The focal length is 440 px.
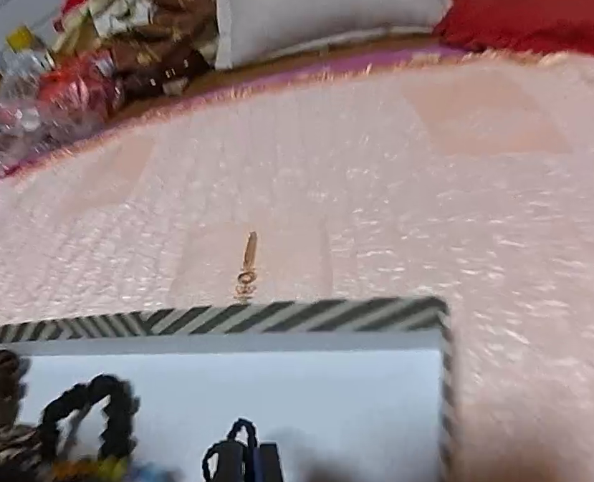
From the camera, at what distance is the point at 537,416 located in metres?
0.152

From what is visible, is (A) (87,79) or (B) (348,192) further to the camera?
(A) (87,79)

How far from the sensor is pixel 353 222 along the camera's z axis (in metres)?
0.272

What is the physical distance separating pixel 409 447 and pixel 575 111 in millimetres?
299

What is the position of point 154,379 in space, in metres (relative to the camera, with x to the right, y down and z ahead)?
(-0.076, 0.073, 0.217)

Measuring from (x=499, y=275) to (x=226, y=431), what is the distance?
0.156 meters

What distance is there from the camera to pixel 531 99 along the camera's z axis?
316 millimetres

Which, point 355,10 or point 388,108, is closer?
point 388,108

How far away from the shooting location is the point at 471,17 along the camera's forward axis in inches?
19.36

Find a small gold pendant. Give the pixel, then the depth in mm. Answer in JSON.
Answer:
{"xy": [248, 265], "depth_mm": 271}

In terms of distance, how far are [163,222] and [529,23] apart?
0.455m

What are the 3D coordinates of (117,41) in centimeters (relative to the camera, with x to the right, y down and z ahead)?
(-32.2, -40.6, 74.0)

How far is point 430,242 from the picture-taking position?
24.0 cm

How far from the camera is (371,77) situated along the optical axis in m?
0.421

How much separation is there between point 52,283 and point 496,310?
33.7 centimetres

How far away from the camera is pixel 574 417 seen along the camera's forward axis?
146mm

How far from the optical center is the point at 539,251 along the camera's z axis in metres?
0.214

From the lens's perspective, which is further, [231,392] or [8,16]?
[8,16]

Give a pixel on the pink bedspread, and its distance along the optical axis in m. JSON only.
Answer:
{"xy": [546, 283], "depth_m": 0.198}
